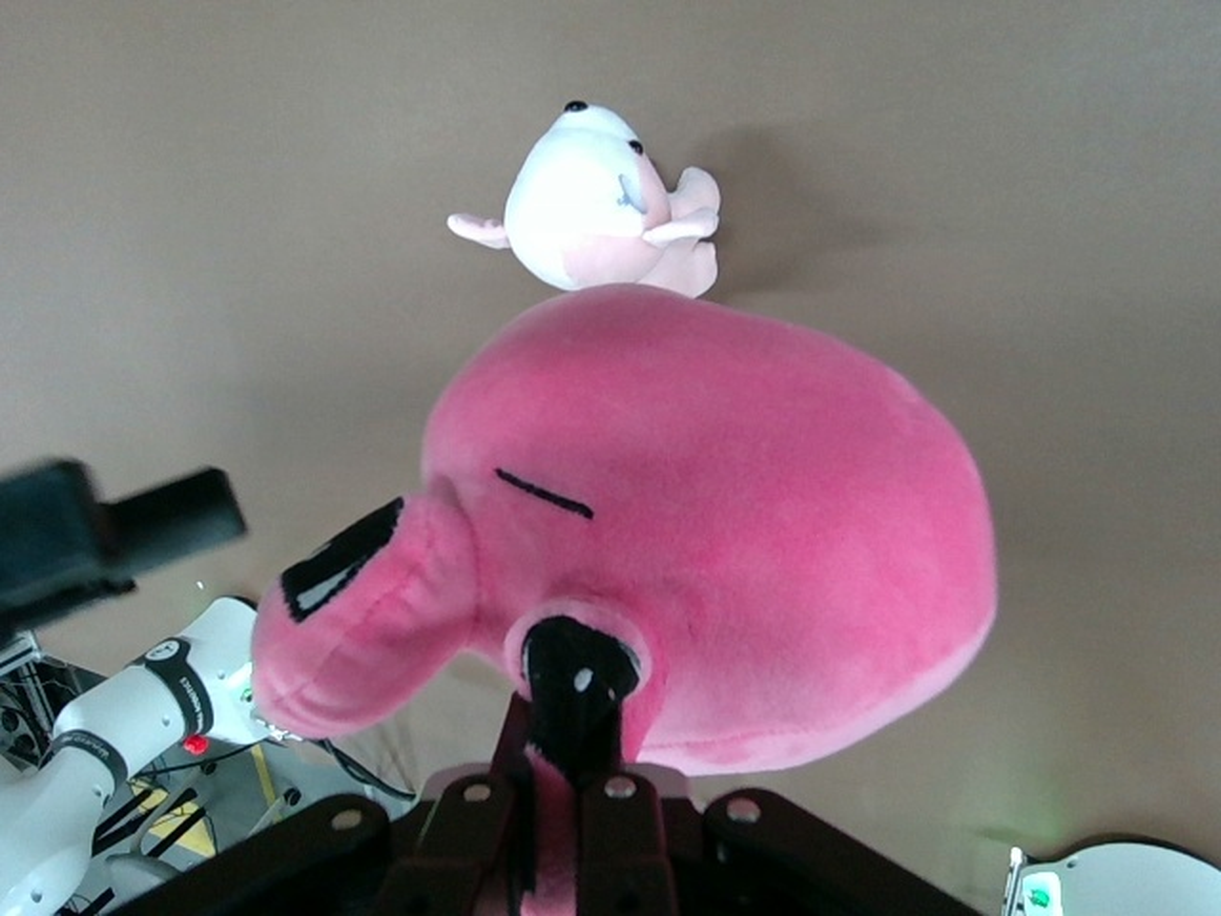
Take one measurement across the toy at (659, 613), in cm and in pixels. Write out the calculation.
Actual size ≈ 13.1 cm
Endpoints: (432, 415), (822, 755)
Size in pixels = √((822 − 432)² + (755 − 415)²) = 517 px
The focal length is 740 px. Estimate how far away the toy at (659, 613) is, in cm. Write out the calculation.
Depth = focal length × actual size ÷ size in pixels = 740 × 13.1 ÷ 517 = 18.8 cm
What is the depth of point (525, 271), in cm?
65.6
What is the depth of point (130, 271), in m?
0.886
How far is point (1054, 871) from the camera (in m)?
0.624
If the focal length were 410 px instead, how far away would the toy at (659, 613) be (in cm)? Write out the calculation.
Depth = focal length × actual size ÷ size in pixels = 410 × 13.1 ÷ 517 = 10.4 cm
